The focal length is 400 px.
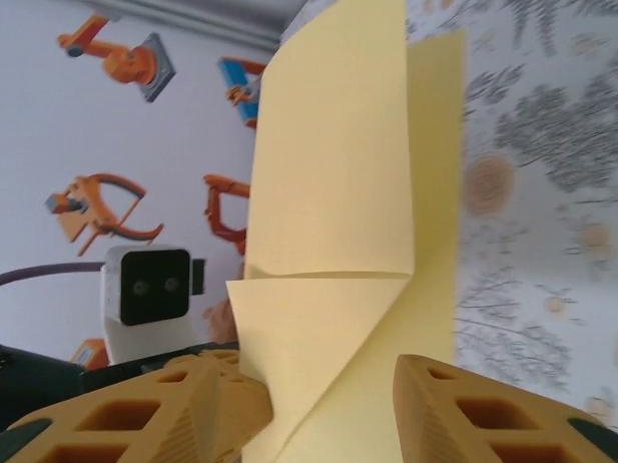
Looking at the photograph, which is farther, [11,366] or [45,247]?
[45,247]

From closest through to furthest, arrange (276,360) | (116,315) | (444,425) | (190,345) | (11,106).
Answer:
(444,425) < (276,360) < (116,315) < (190,345) < (11,106)

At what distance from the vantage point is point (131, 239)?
2.268 feet

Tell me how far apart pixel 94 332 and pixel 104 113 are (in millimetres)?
376

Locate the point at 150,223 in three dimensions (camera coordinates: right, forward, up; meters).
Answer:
(-0.284, 0.704, 0.013)

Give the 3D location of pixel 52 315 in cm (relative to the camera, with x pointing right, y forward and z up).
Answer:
(-42.3, 64.1, -13.8)

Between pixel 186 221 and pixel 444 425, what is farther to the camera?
pixel 186 221

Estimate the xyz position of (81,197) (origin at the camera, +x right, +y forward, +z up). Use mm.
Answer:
(-385, 660, 57)

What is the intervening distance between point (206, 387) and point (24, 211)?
0.700 m

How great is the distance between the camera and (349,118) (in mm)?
140

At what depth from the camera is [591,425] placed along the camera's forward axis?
2.46 inches

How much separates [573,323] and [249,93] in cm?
70.3

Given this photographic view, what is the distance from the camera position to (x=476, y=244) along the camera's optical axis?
270mm

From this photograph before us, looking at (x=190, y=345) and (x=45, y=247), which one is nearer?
(x=190, y=345)

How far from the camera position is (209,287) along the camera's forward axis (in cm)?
74.4

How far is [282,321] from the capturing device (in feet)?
0.510

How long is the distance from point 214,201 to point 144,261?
0.546m

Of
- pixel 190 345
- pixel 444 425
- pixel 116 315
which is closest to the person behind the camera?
pixel 444 425

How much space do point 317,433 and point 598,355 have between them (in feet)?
0.479

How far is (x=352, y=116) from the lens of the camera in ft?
0.457

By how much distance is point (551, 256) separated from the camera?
0.722ft

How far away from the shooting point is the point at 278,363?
0.159 meters

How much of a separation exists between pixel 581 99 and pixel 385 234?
0.536ft
